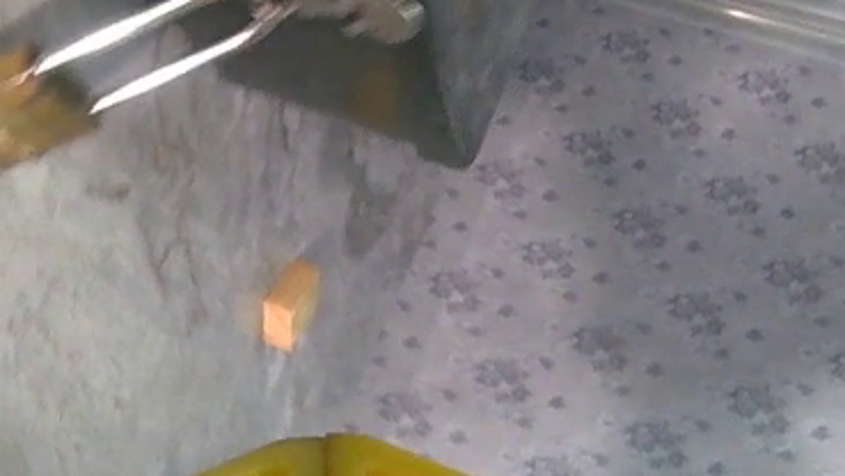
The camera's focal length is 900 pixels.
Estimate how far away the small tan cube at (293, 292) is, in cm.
42.1
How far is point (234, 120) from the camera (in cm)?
32.0
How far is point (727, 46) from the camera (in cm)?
82.4
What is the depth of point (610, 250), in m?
0.752
